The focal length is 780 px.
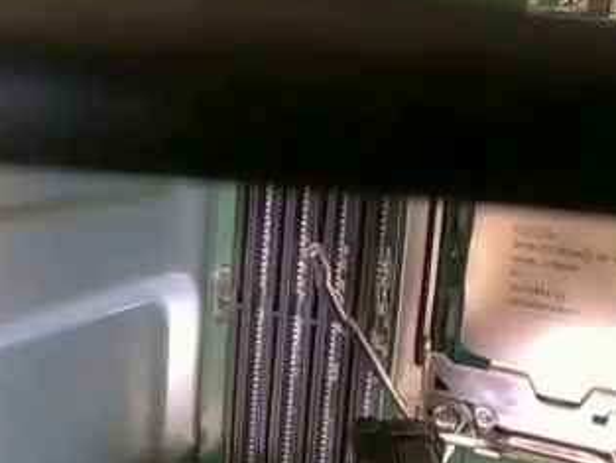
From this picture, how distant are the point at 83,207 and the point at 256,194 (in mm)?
45

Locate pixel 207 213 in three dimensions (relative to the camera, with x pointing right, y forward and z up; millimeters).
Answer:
(-25, 198, 5)

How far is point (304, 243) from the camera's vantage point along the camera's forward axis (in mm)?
188

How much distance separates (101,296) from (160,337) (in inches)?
1.24

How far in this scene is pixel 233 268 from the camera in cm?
19.8

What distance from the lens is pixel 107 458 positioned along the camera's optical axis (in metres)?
0.19

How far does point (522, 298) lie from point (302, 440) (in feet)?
0.23

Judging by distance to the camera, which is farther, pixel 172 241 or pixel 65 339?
pixel 172 241

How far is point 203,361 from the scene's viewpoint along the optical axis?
0.678 feet

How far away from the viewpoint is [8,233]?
14.4cm

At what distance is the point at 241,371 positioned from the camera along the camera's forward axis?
0.660ft

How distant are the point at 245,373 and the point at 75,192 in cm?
6.8

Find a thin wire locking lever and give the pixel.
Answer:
[357, 330]

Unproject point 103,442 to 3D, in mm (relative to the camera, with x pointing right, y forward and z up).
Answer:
(-48, 186, -50)

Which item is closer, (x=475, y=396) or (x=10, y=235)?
(x=10, y=235)

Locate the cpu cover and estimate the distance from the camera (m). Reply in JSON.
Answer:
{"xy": [548, 387], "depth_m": 0.163}

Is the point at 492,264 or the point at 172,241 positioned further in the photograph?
the point at 172,241

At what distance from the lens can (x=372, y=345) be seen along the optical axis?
18.5 centimetres

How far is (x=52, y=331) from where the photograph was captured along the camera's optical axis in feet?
0.53
